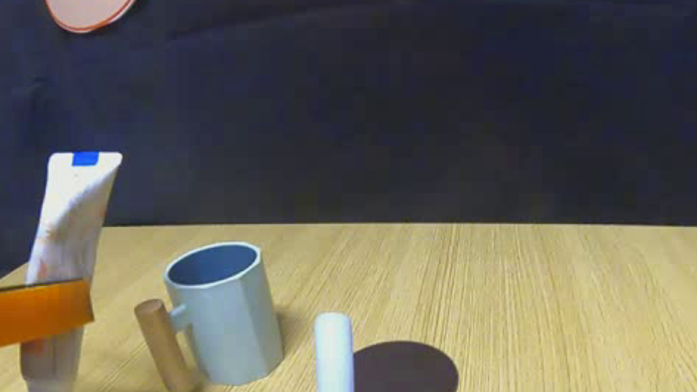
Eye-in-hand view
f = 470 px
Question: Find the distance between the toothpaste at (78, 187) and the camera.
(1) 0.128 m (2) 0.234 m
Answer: (2) 0.234 m

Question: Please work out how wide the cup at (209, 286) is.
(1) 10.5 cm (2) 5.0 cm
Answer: (1) 10.5 cm

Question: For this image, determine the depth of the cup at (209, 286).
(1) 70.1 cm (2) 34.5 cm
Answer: (2) 34.5 cm

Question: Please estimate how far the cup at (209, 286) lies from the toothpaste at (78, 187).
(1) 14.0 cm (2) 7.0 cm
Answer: (1) 14.0 cm

